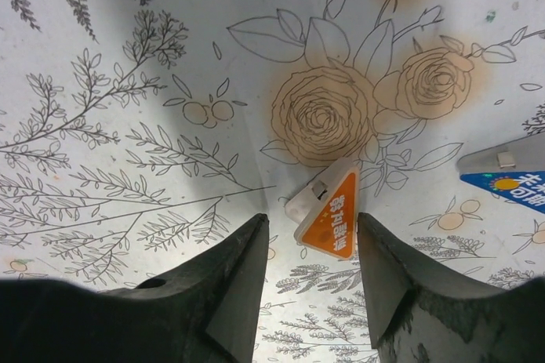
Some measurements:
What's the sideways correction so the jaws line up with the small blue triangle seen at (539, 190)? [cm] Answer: right 8.9 centimetres
